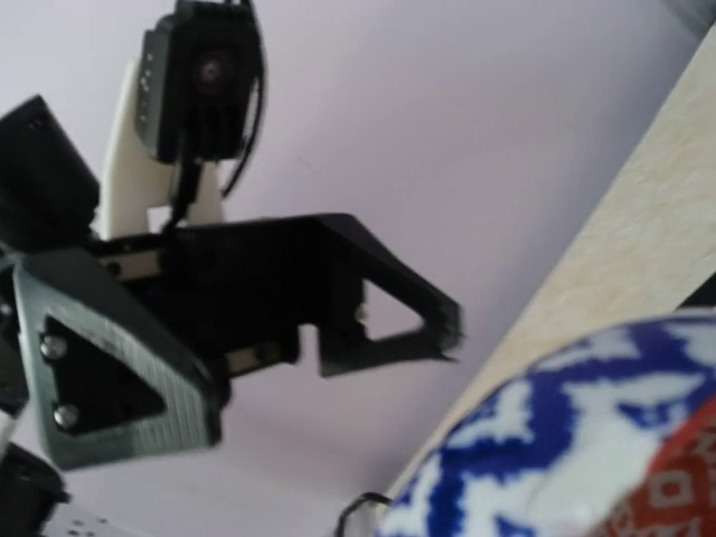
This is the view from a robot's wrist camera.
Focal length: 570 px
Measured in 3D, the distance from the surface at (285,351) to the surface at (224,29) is 13.0 centimetres.
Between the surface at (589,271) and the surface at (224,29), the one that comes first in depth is the surface at (224,29).
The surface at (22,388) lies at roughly 26.6 centimetres from the camera.
